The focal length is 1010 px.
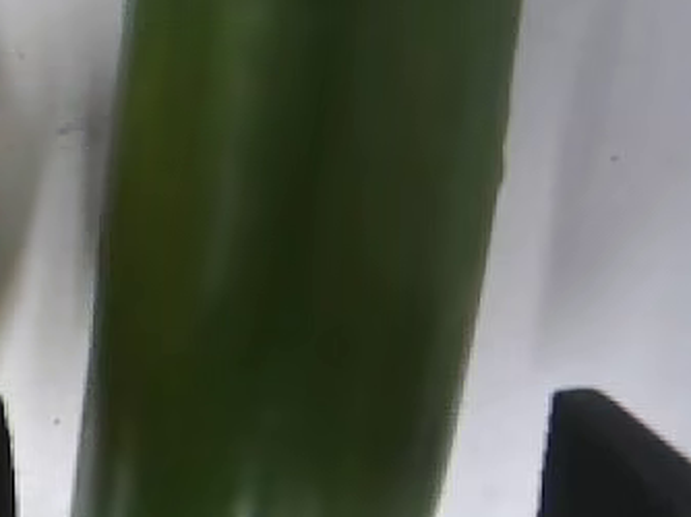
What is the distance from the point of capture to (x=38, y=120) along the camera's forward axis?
0.147 metres

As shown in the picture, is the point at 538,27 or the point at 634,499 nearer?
the point at 634,499

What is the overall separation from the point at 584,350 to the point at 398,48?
0.203ft

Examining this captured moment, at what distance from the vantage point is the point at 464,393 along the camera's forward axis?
153mm

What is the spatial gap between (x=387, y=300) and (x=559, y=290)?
42mm

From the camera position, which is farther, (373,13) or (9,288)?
(9,288)

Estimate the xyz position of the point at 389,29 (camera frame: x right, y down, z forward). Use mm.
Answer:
(5, -24, 108)

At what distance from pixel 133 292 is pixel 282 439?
0.024m

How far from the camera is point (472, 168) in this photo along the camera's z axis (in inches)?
4.83

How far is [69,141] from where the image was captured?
0.482 feet

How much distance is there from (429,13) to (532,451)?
73mm

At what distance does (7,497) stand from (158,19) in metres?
0.057

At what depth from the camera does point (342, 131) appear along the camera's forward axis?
109 mm

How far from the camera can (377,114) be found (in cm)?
11.0

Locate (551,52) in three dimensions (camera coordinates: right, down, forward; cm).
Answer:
(2.8, -2.8, 14.1)

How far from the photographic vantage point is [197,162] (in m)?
0.112

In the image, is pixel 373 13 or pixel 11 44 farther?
pixel 11 44

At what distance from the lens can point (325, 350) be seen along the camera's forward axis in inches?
4.48

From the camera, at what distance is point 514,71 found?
0.142 m

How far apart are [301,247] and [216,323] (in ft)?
0.043

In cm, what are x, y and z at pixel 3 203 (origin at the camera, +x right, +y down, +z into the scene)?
(-5.1, -0.8, 15.0)
